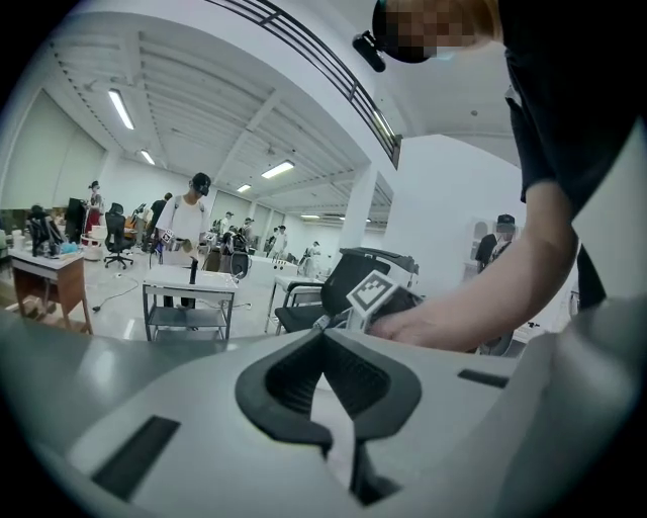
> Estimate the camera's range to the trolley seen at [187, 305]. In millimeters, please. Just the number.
1026
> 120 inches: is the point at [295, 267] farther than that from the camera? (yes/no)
Yes
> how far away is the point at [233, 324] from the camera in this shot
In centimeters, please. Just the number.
175.4
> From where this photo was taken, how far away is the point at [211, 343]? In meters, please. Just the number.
1.026
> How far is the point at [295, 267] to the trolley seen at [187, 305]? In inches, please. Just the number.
137.9
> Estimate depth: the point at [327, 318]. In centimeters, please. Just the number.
102.7
